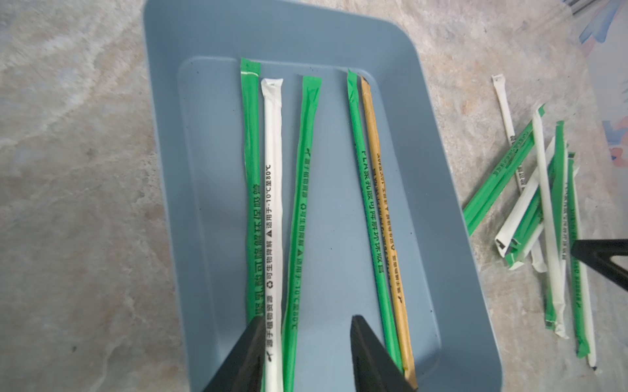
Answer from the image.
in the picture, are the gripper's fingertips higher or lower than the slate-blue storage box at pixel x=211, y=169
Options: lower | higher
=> lower
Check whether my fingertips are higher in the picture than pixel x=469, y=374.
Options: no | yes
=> yes
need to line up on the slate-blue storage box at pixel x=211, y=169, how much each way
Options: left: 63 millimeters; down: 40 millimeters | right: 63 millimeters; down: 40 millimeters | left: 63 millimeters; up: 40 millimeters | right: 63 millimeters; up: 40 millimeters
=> left: 63 millimeters; up: 40 millimeters
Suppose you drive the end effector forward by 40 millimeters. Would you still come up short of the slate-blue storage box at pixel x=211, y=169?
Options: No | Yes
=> Yes
